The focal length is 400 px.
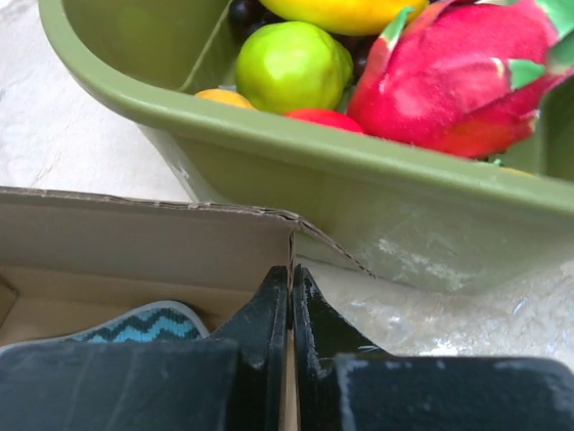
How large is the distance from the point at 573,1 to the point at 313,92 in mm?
149

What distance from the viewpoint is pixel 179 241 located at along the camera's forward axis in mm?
168

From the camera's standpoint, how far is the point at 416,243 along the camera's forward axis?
0.180 m

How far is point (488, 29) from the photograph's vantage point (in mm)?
201

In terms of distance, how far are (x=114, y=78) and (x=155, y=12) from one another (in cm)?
11.4

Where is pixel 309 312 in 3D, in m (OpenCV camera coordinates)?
(0.006, 0.024, 0.098)

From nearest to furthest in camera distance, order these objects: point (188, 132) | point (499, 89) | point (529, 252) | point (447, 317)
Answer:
point (188, 132) < point (529, 252) < point (499, 89) < point (447, 317)

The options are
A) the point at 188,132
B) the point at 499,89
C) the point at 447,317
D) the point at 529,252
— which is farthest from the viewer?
the point at 447,317

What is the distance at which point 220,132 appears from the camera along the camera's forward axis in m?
0.121

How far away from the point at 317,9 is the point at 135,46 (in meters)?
0.111

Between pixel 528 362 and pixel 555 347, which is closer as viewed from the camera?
pixel 528 362

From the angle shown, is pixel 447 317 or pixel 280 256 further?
pixel 447 317

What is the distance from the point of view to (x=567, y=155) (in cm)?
25.1

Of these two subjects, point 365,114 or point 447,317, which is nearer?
point 365,114

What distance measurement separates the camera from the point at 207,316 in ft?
0.833

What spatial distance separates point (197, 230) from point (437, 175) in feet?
0.291

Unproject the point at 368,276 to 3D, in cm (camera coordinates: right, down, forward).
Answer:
(5.6, 4.2, 27.1)

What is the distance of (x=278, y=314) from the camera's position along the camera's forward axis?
0.097 m

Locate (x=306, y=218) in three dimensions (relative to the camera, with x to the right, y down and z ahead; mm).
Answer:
(9, 2, 191)

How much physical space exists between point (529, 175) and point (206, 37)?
23.6 cm

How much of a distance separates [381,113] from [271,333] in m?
0.167

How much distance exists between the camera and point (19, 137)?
32.9 cm

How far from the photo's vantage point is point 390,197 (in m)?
0.143
